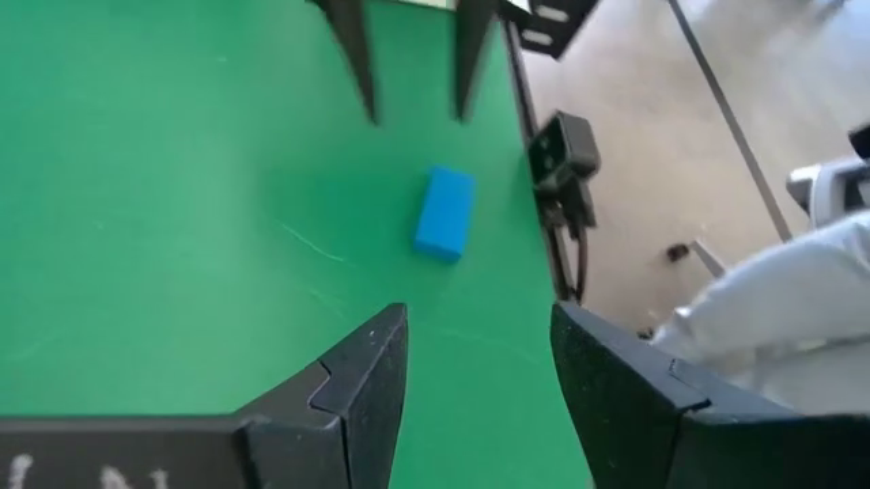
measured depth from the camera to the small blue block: 27.0 cm
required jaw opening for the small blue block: 3.0 cm
